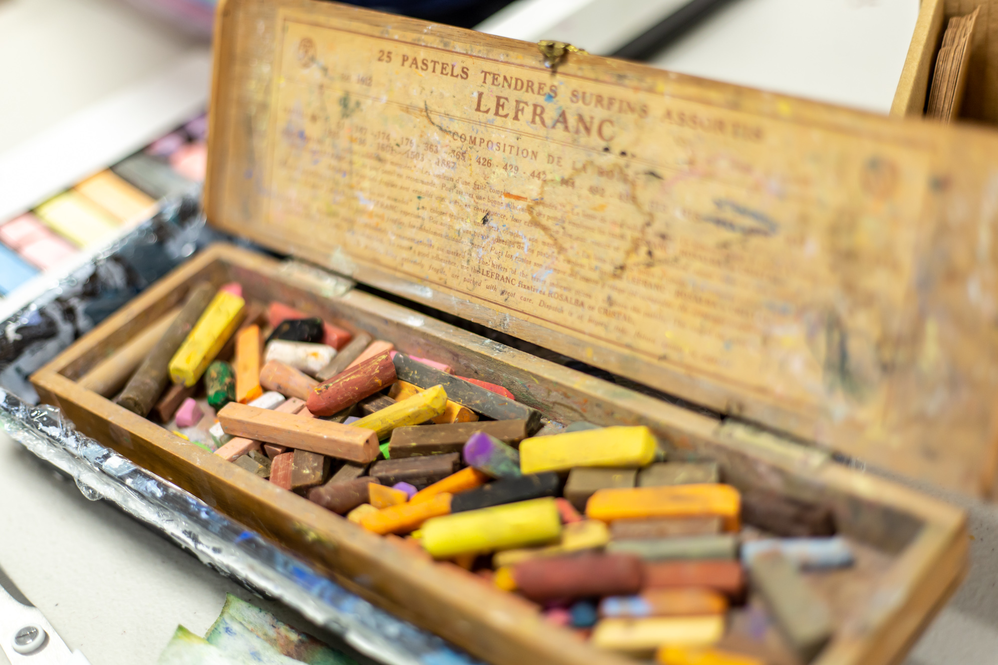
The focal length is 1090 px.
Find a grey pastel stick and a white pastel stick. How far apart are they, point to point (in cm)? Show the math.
Grey pastel stick: pixel (465, 392), depth ≈ 36.9 cm
White pastel stick: pixel (299, 354), depth ≈ 40.1 cm
Gap in the image plane ≈ 6.3 cm
Depth gap = 40.1 − 36.9 = 3.2 cm
Total distance = √(gap in the image plane² + depth gap²) = √(6.3² + 3.2²) = 7.1 cm
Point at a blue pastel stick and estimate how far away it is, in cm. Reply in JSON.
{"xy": [802, 551], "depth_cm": 30.1}
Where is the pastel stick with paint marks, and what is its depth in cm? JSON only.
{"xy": [300, 431], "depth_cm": 35.9}
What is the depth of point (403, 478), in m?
0.35
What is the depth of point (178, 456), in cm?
35.4
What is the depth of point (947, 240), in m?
0.29
